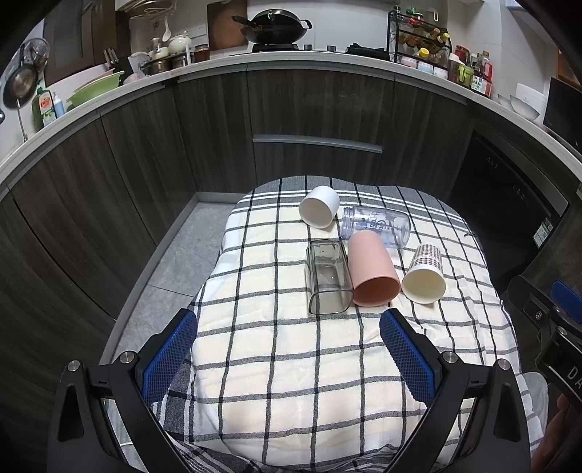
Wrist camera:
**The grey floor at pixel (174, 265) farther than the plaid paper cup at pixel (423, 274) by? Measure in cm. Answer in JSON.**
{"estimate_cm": 71}

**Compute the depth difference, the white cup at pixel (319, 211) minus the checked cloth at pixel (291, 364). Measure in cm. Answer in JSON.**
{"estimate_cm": 14}

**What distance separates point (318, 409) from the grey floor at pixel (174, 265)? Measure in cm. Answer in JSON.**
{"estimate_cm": 98}

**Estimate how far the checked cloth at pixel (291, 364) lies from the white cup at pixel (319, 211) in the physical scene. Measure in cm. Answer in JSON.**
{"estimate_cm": 27}

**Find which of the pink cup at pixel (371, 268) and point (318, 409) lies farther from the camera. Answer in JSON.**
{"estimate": "pink cup at pixel (371, 268)"}

